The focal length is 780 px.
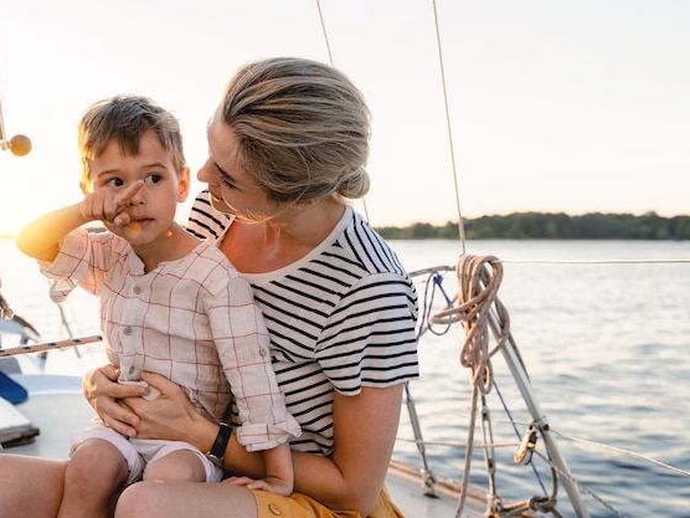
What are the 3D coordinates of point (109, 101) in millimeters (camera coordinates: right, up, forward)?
(-401, 269, 1321)

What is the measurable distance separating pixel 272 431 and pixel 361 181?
0.43 meters

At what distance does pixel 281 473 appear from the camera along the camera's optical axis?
1.24 metres

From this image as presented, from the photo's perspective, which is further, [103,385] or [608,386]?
[608,386]

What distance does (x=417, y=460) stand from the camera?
507 cm

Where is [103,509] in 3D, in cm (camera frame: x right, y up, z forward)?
(-37, -38, 119)

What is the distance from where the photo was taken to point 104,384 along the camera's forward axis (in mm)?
1283

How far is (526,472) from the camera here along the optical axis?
194 inches

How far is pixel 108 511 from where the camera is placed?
1.20m

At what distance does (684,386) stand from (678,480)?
3774 mm

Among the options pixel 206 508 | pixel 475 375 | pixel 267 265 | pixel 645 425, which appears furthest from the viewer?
pixel 645 425

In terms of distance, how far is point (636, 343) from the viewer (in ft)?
36.6

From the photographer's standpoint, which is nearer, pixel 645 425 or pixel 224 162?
pixel 224 162

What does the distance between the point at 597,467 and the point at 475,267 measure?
3.86m

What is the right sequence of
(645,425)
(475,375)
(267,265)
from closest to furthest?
(267,265) → (475,375) → (645,425)

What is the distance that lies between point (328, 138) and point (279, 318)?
309 mm

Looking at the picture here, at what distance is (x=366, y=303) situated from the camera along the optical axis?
1216 millimetres

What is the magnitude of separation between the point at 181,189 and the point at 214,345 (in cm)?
27

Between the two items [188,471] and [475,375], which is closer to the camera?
[188,471]

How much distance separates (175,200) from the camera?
1.30 m

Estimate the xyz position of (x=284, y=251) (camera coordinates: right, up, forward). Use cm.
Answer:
(-10, 1, 132)

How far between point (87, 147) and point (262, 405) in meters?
0.52

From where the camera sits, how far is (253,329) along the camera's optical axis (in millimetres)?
1244
